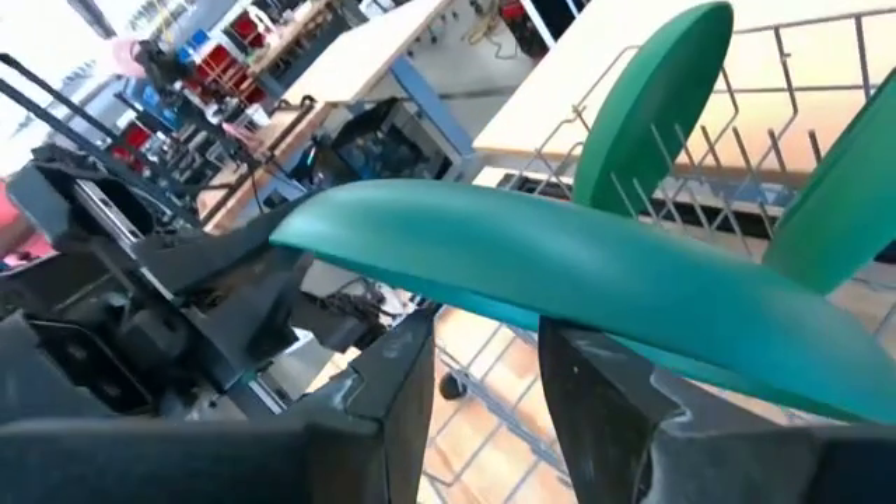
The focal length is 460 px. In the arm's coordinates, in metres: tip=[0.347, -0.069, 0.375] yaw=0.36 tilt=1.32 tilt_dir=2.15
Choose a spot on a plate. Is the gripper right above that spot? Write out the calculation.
Plate: pixel (560, 273)
Going straight down, the gripper lands at: (489, 323)
Gap right in the picture ≈ 0.022 m
Gap up in the picture ≈ -0.002 m
Picture right, in the arm's axes = (cos(yaw), sin(yaw)) = (cos(0.36), sin(0.36)) = (0.936, 0.352)
Picture up, in the arm's axes = (-sin(yaw), cos(yaw)) = (-0.352, 0.936)
Move = gap right × picture right + gap up × picture up = 0.022 × (0.936, 0.352) + (-0.002) × (-0.352, 0.936) = (0.021, 0.006) m
Goal = tip + move = (0.347, -0.069) + (0.021, 0.006) = (0.368, -0.063) m
Distance to move = √(0.021² + 0.006²) = 0.022 m
Lined up (within 0.02 m)? 0.022 ≥ 0.02, so no
